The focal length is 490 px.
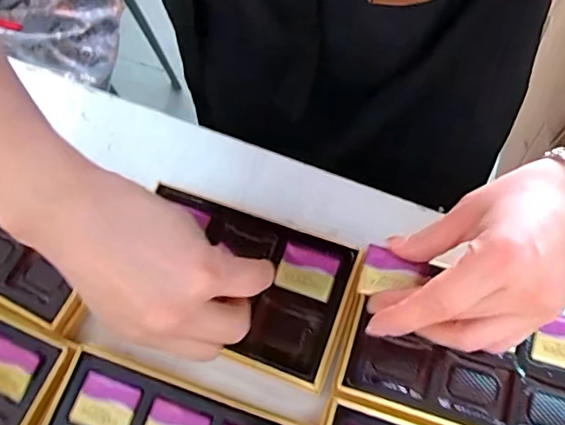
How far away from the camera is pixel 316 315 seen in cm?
33.3

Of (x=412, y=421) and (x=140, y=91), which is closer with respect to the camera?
(x=412, y=421)

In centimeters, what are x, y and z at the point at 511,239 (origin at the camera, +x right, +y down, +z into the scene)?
(10.6, 1.3, 22.7)

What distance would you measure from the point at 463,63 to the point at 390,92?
2.44 inches

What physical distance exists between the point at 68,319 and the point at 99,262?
144mm

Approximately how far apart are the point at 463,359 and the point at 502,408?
3.6 cm

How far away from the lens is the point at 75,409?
314 mm

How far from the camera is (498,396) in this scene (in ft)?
1.00

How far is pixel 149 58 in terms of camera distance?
1353 millimetres

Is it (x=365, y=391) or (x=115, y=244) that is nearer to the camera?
(x=115, y=244)

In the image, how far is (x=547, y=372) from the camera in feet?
1.01

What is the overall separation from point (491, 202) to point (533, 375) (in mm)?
129

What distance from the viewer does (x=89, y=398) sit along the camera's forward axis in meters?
0.32

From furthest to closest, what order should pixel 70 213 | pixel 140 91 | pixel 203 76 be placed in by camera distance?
pixel 140 91 > pixel 203 76 > pixel 70 213

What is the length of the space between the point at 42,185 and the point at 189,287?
0.08 meters

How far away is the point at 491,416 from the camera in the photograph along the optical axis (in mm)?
300

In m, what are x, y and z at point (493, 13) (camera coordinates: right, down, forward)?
(0.162, -0.152, 0.379)

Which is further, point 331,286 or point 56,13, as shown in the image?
point 56,13

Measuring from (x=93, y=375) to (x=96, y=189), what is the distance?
15.4 centimetres

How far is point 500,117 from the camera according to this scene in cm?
46.0

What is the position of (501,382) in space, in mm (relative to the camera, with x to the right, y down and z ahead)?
(139, 108, 309)

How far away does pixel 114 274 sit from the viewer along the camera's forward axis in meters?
0.23

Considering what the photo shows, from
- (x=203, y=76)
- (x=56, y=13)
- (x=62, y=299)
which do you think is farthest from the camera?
(x=56, y=13)
